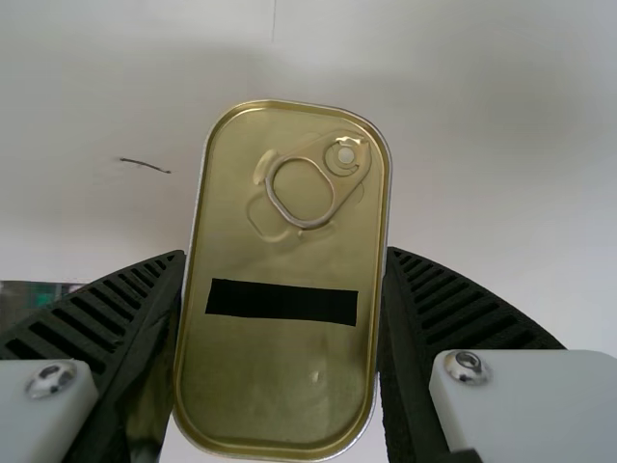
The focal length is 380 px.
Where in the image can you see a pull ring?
(302, 224)

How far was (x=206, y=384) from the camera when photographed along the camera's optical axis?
0.107 m

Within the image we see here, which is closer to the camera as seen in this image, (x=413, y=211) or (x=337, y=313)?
(x=337, y=313)

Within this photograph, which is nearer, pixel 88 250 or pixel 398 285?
pixel 398 285

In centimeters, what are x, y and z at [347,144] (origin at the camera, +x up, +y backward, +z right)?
(2.6, -12.0, 1.2)

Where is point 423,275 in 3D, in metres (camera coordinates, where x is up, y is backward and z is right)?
(-0.014, -0.107, 0.033)

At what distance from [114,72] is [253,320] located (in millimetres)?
129

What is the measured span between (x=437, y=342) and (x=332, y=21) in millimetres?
169

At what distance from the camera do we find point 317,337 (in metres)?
0.111

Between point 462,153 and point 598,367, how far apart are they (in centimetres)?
16.3

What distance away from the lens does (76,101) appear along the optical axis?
0.160 metres

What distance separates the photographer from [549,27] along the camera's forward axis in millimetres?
226

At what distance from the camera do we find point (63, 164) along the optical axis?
0.158 meters

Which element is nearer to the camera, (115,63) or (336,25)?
(115,63)

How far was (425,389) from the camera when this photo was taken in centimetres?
7.1

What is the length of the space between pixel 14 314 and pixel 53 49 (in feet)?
0.368

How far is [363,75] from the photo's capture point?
0.194 m

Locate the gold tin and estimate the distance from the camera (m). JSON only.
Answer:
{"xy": [281, 367], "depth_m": 0.109}

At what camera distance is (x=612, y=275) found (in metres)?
0.242
